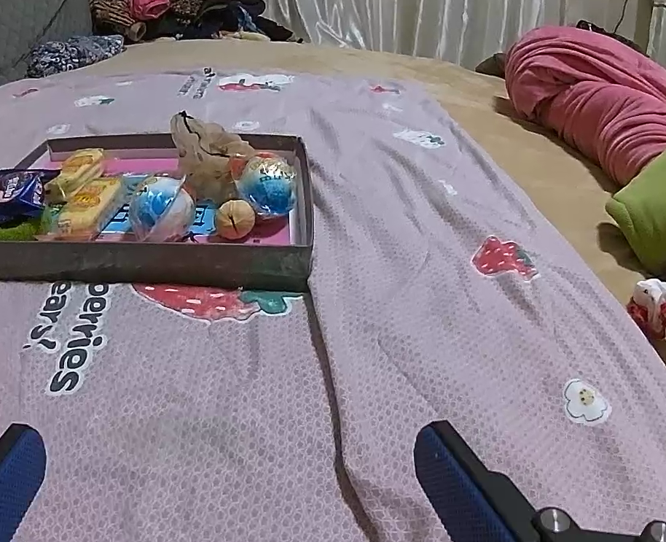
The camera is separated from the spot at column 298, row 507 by 0.17 m.
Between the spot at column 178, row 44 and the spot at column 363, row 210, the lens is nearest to the spot at column 363, row 210.
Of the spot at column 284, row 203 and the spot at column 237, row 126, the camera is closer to the spot at column 284, row 203.
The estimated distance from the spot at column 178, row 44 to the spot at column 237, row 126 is 1.13 m.
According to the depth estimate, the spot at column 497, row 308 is 0.30 m from the camera.
